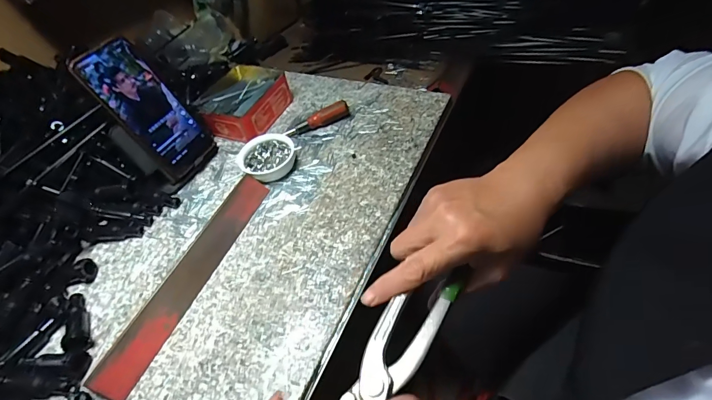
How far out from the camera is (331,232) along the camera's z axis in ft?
1.405

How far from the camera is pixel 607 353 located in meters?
0.236

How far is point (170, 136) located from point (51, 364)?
0.908 ft

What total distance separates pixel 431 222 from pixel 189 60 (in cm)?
63.1

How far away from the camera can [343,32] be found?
71.2 cm

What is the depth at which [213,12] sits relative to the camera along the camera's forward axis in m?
0.747

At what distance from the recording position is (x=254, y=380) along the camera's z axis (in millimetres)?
334

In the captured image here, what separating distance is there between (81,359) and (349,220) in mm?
292

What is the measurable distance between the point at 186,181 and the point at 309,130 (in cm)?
18.2

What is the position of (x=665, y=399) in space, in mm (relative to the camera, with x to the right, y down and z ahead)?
(173, 112, 213)

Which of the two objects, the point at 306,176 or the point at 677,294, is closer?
the point at 677,294

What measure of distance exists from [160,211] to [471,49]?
52.8 centimetres

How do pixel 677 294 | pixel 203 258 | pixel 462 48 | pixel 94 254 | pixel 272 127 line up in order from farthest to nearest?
pixel 462 48 → pixel 272 127 → pixel 94 254 → pixel 203 258 → pixel 677 294

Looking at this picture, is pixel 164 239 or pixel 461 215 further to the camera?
pixel 164 239

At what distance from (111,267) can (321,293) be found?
0.258m

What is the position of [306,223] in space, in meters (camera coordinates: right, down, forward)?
(-0.058, 0.027, 0.442)

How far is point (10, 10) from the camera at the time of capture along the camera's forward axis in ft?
1.833

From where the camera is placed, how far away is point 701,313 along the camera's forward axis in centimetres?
20.0

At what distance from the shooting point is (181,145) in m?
0.502

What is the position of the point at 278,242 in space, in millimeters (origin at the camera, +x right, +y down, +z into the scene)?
(-88, 49, 430)

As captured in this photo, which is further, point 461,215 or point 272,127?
point 272,127

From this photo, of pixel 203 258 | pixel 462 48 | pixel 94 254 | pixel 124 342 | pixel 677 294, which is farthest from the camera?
pixel 462 48

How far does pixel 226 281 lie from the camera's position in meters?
0.405
